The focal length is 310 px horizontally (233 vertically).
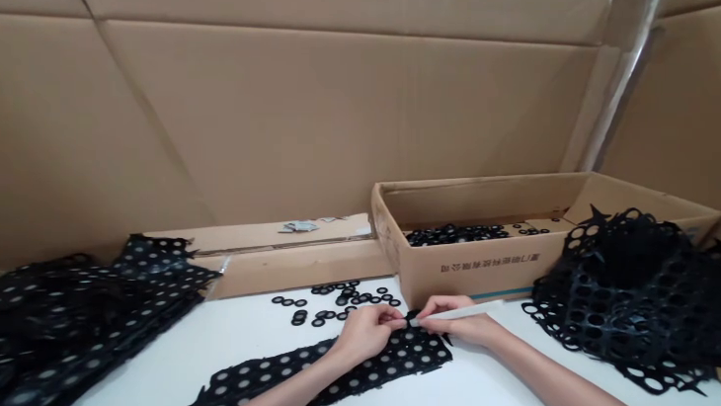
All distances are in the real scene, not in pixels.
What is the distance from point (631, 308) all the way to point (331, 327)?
401 millimetres

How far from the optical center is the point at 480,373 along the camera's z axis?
11.65 inches

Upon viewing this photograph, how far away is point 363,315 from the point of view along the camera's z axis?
0.346 metres

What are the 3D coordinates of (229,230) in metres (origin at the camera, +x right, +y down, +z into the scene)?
(-0.300, 0.092, 0.809)

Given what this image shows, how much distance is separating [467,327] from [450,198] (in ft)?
1.218

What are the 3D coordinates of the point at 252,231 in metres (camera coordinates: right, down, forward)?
(-0.249, 0.094, 0.799)

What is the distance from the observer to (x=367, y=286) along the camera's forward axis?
1.687 feet

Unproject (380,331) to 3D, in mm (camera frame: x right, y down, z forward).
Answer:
(19, 196, 333)

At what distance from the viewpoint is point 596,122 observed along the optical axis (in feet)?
2.007

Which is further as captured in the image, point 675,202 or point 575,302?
point 675,202

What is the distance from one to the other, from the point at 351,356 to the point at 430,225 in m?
0.427

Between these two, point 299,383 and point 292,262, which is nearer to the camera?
point 299,383

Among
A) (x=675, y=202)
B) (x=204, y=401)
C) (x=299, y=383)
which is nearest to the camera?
(x=299, y=383)

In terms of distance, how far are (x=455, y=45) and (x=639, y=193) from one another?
476mm

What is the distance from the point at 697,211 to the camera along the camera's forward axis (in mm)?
420

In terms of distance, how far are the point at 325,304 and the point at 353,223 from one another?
362 mm

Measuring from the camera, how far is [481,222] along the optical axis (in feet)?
2.173

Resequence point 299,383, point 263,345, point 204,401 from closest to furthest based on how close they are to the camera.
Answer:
point 299,383, point 204,401, point 263,345

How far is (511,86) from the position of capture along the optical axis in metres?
0.602

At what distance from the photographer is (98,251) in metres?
0.633

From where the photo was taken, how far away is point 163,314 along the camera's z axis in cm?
46.3

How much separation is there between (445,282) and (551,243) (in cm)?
15.9

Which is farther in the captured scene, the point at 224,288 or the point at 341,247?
the point at 341,247
